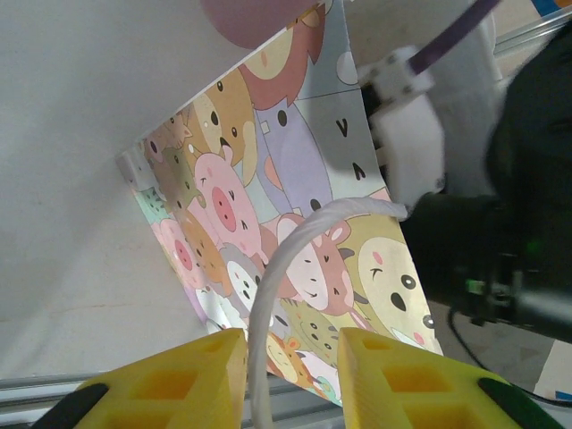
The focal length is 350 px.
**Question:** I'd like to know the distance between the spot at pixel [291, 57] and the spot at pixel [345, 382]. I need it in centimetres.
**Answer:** 10.4cm

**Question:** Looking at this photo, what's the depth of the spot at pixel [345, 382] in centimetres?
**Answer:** 8.3cm

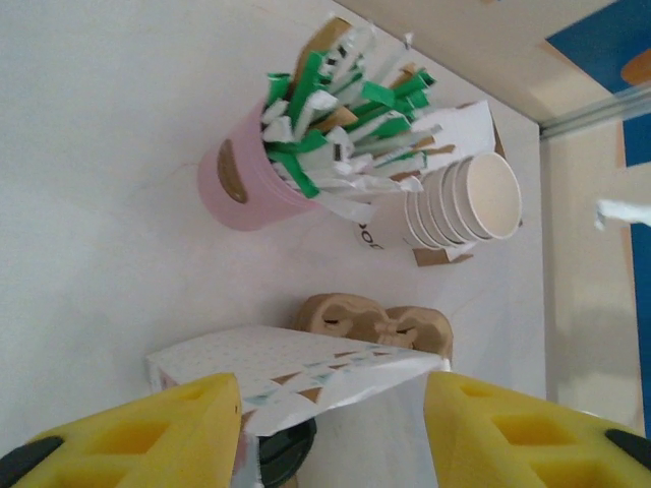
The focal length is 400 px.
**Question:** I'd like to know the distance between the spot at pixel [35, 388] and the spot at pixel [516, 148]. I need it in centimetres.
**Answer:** 82.8cm

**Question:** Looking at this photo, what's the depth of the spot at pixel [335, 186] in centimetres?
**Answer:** 25.6cm

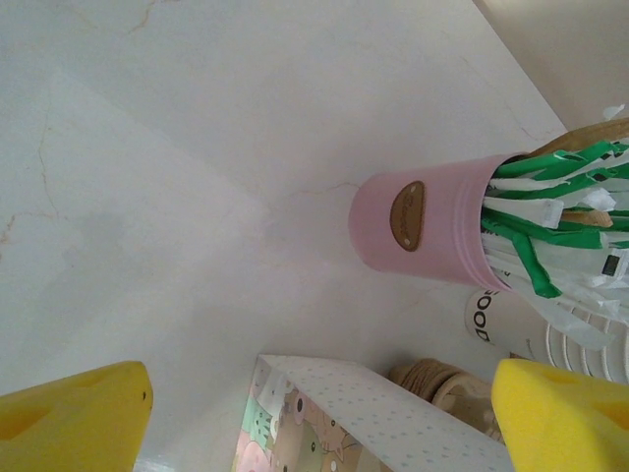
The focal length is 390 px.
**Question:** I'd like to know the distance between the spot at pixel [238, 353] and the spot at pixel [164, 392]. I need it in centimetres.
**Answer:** 6.5cm

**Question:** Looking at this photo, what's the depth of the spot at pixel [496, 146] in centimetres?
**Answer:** 49.8cm

